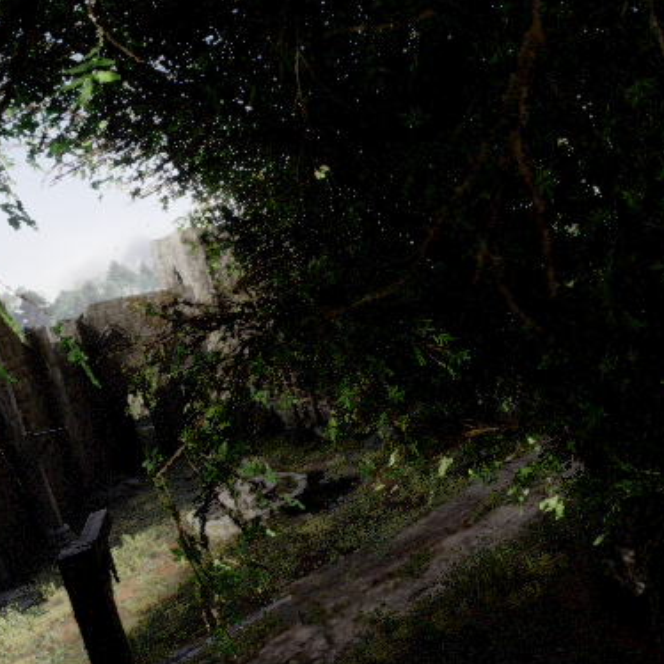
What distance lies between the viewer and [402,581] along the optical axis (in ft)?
43.1

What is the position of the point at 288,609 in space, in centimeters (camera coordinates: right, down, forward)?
(-97, 656, 1338)

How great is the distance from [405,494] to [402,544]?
9.87 ft

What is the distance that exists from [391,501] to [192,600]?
6.24 metres

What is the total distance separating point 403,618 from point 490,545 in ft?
9.89

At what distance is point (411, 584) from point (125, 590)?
8965mm

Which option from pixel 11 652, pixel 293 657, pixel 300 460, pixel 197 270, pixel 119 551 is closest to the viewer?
pixel 293 657

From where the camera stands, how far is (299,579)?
1472 cm

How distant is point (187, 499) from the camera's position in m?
24.4

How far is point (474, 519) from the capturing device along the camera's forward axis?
14951 mm

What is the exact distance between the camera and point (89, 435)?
104 ft

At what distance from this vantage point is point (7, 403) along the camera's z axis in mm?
23991

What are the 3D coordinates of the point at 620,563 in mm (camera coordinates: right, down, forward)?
(5541, 4447, 10104)

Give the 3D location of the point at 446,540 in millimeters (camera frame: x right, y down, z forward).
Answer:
(3023, 5448, 14342)

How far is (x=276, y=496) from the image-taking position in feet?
66.7

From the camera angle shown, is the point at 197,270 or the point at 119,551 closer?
the point at 119,551

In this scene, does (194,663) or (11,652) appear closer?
(194,663)

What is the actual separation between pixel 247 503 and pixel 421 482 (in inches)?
235

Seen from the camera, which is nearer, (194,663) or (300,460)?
(194,663)

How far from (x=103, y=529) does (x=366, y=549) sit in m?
10.0

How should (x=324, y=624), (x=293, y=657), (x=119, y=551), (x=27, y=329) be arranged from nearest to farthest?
(x=293, y=657), (x=324, y=624), (x=119, y=551), (x=27, y=329)

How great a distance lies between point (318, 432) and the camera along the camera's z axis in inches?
1074

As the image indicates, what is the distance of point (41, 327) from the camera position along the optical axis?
2890 cm
